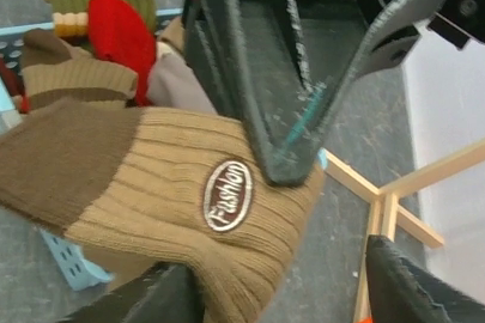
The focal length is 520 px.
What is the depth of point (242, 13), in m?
0.17
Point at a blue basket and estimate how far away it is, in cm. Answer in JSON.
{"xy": [0, 102], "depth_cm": 36.7}
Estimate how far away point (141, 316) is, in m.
0.09
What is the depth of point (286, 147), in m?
0.15
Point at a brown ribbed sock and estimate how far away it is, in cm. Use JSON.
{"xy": [151, 188], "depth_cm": 13.3}
